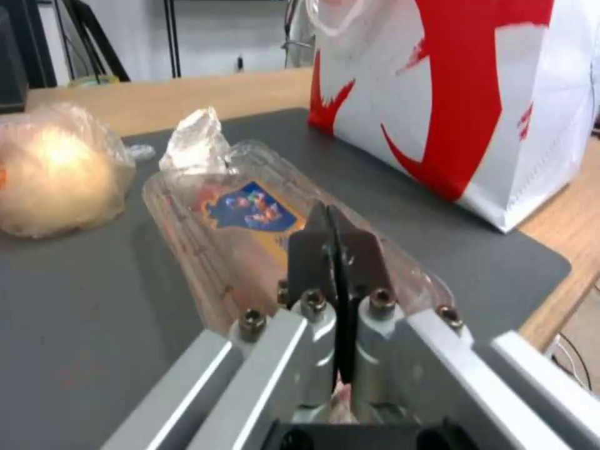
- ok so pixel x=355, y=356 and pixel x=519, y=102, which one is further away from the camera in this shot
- pixel x=519, y=102
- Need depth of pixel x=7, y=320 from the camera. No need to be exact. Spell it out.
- eighteen centimetres
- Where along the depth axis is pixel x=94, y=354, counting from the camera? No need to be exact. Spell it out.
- seventeen centimetres
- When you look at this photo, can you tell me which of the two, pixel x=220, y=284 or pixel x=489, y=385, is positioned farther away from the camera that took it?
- pixel x=220, y=284
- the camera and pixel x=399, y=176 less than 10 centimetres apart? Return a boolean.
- false
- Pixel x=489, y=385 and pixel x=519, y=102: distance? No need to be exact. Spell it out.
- twenty-three centimetres
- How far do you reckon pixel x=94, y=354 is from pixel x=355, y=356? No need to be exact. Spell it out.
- fifteen centimetres
